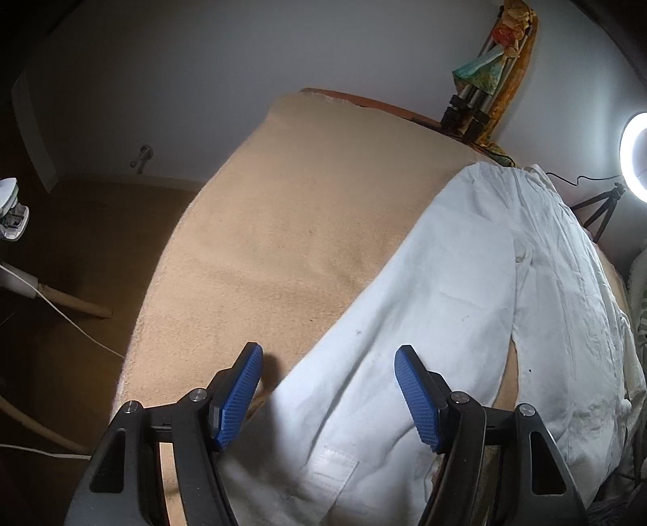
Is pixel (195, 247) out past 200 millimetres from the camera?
No.
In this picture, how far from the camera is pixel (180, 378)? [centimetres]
10.2
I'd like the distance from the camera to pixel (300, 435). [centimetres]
9.6
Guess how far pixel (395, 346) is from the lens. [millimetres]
122
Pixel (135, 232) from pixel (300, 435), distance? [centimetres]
73.0
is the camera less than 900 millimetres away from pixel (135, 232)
Yes.
